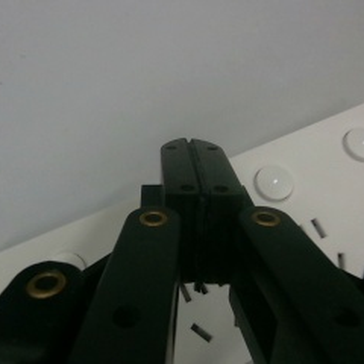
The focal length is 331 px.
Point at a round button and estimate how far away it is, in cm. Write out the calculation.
Position in the image: (272, 182)
Edge pixels: (253, 183), (293, 183)
Size in pixels = 293 - 253 = 40 px
Actual size: about 1.6 cm
Depth = focal length * actual size / size in pixels = 331 * 1.6 / 40 = 13.2 cm
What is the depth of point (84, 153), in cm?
16.8
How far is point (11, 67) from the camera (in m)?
0.188
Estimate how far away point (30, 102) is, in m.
0.179
